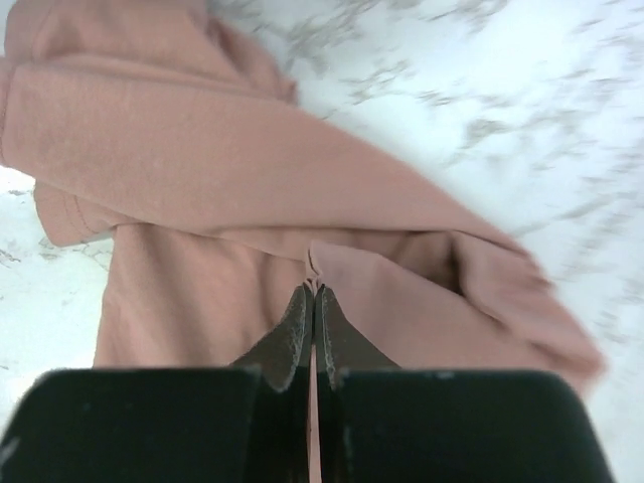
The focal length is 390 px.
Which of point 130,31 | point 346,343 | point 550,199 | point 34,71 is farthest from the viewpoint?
point 550,199

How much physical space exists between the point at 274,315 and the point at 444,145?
148mm

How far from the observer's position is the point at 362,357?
0.083 meters

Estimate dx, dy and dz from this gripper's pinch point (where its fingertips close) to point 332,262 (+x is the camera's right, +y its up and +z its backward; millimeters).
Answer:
(8, 11, -47)

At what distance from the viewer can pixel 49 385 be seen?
34mm

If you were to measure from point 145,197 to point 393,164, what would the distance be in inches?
4.99

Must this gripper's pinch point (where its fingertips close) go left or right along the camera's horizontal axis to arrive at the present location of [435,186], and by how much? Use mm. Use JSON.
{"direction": "right", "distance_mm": 67}

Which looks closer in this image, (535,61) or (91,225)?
(91,225)

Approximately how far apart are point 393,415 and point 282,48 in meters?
0.232

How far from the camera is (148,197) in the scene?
183 millimetres

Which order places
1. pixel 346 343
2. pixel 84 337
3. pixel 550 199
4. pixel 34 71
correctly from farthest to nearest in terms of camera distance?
pixel 550 199 > pixel 84 337 > pixel 34 71 > pixel 346 343

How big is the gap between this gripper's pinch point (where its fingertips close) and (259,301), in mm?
78

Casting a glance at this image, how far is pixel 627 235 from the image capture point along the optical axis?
0.279 metres

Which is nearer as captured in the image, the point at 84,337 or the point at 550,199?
the point at 84,337

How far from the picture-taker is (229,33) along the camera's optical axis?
8.14 inches

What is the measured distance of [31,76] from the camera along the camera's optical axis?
16.8 cm

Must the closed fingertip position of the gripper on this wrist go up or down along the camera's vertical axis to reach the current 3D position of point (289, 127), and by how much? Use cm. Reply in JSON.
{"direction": "up", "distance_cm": 7.7}

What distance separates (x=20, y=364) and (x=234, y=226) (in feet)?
0.455

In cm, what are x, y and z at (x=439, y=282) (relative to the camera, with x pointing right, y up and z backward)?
(6.9, -2.3, -22.9)

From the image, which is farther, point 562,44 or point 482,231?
point 562,44

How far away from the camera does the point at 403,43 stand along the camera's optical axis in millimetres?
239

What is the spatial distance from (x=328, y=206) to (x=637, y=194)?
0.237 meters

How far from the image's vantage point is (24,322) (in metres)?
0.207

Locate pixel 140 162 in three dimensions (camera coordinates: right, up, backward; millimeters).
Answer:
(-83, 37, -181)

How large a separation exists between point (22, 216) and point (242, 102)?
131 mm

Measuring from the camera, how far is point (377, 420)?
3.2cm

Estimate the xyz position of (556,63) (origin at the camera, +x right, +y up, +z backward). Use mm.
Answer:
(158, 119, -260)
